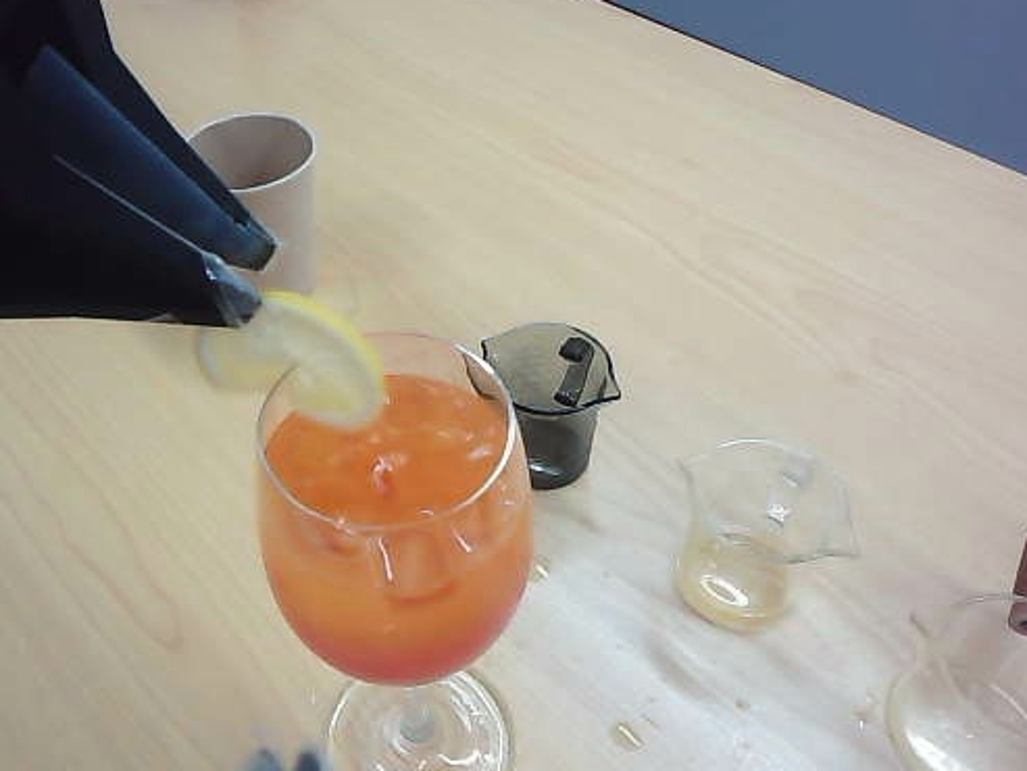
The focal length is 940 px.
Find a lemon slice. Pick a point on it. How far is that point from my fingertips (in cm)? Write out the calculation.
Where the fingertips would meet: pixel (290, 770), depth ~ 9.6 cm
Lemon slice: pixel (336, 388), depth ~ 24.2 cm
Ahead = object depth - fingertip depth = 24.2 - 9.6 = 14.6 cm
Right of the fingertips ~ -0.2 cm
Down from the fingertips ~ -4.0 cm
Total distance = sqrt(ahead**2 + right**2 + down**2) = sqrt(14.6**2 + (-0.2)**2 + (-4.0)**2) = 15.1 cm
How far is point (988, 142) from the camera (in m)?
0.611
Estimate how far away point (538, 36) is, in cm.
75.6
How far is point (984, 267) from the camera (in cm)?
54.5
